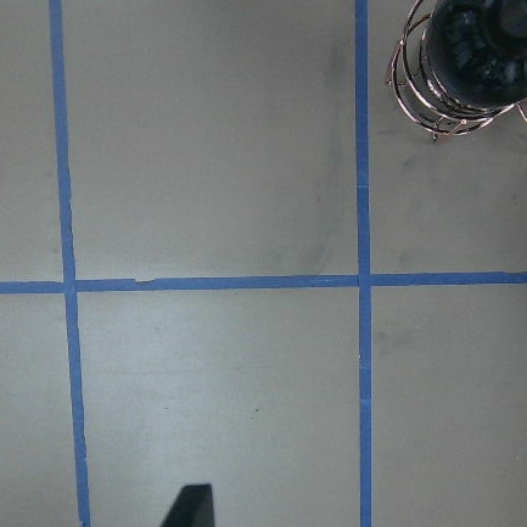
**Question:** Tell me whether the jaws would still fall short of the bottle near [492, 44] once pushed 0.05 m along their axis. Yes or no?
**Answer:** yes

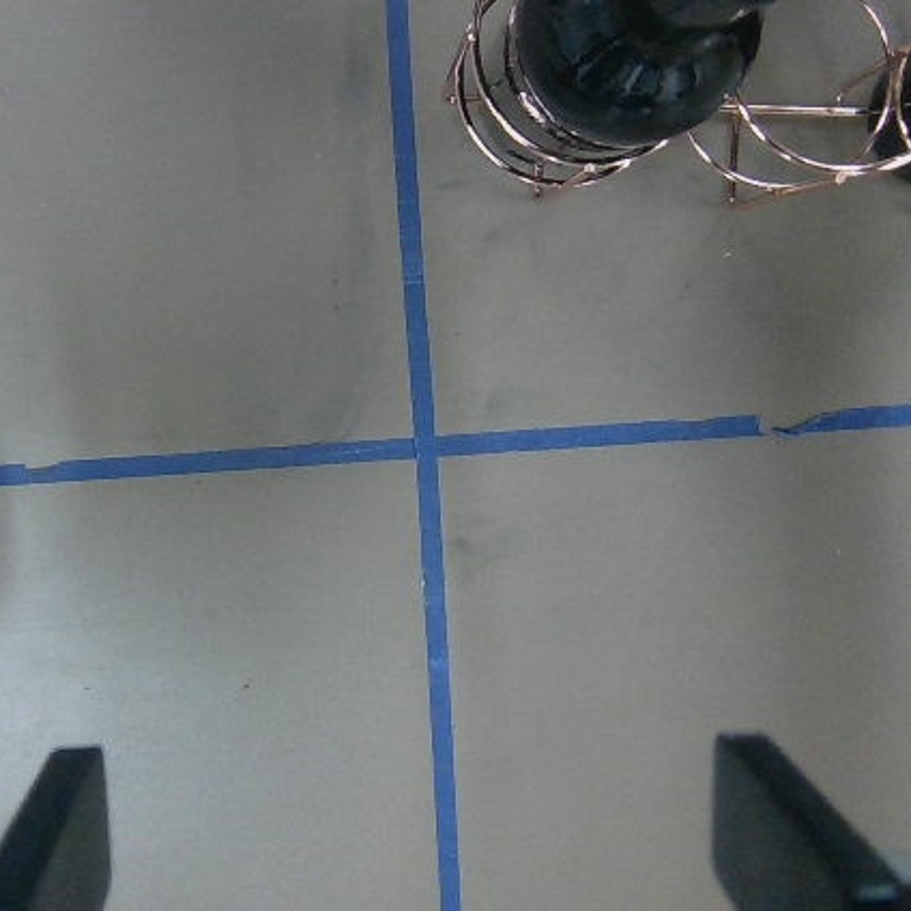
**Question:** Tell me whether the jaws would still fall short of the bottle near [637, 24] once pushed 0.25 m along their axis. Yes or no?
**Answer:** no

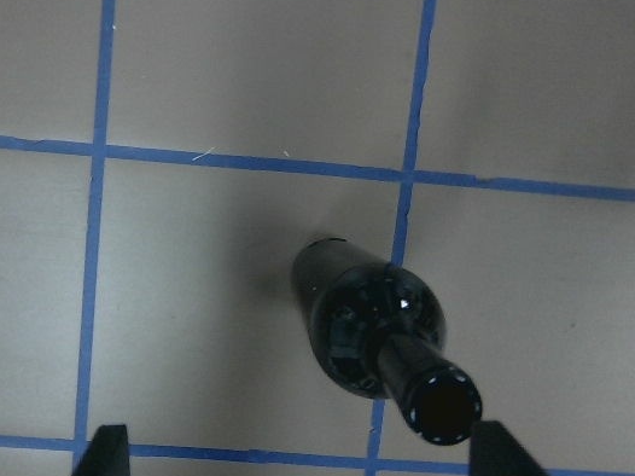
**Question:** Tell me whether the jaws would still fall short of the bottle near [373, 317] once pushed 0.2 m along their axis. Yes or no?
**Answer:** no

